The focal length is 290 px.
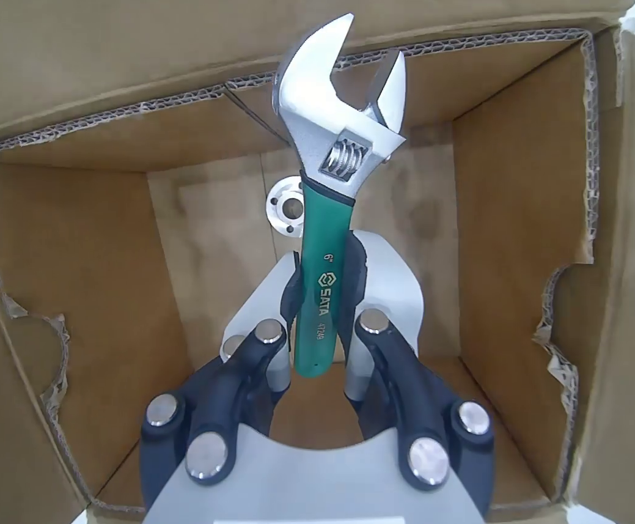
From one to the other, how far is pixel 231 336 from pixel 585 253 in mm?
143

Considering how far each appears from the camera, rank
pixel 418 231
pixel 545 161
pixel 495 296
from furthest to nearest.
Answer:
1. pixel 418 231
2. pixel 495 296
3. pixel 545 161

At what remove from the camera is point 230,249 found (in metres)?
0.29

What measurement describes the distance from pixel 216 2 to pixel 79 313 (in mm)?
208

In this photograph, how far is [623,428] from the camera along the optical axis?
4.62 inches

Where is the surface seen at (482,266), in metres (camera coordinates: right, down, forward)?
(0.129, 0.004, 0.224)

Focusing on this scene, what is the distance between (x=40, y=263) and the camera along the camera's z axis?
17.6 cm

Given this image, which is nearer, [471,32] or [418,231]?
[471,32]

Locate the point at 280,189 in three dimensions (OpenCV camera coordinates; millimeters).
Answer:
(-35, -66, 267)

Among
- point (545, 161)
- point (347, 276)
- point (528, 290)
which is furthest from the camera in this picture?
point (528, 290)

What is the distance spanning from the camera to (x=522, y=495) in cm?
15.6

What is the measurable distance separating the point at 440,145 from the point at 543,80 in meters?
0.12

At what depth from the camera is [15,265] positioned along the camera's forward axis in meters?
0.16

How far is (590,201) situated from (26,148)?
10.36 inches

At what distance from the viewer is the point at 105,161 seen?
200 mm

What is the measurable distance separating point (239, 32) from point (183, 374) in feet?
1.03

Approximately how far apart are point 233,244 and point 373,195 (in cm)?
14.5

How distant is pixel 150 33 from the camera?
0.328 feet

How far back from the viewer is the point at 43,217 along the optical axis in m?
0.18

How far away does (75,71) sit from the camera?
0.11 m

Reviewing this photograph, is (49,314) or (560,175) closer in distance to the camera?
(560,175)

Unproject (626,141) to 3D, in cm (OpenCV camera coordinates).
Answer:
(11.6, -4.5, 9.6)

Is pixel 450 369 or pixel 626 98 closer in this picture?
pixel 626 98
